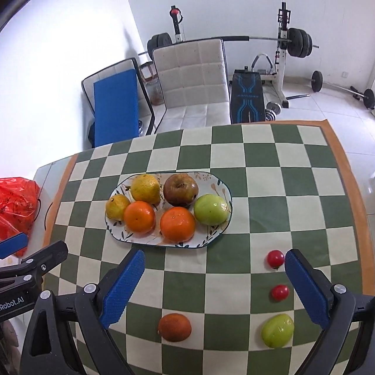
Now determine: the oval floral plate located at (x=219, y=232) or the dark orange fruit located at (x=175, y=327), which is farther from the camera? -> the oval floral plate
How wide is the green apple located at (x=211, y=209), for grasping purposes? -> 2.5 in
